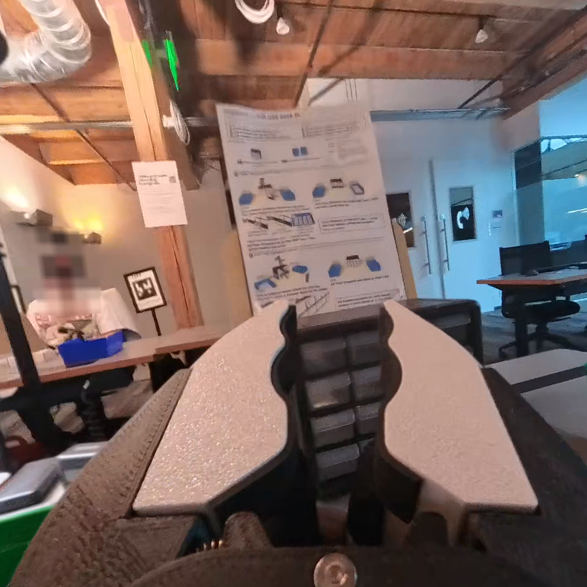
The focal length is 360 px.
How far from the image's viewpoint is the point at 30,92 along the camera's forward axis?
173.35 inches

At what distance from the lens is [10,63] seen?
2951 millimetres

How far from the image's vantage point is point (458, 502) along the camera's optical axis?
55mm

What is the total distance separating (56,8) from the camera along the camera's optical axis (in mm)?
2421

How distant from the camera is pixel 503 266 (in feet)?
10.298

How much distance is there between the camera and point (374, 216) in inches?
26.59

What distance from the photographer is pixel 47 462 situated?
63.2 centimetres

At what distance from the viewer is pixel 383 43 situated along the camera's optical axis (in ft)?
14.122

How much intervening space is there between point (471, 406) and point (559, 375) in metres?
0.798

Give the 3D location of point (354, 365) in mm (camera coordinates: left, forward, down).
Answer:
(-80, 421, 91)

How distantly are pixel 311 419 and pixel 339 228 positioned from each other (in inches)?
14.72

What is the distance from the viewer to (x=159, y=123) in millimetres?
2786

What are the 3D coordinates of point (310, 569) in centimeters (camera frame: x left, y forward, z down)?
(-0.3, 4.6, 3.9)

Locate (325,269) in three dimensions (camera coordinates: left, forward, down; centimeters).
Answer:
(-6.7, 64.3, -3.8)
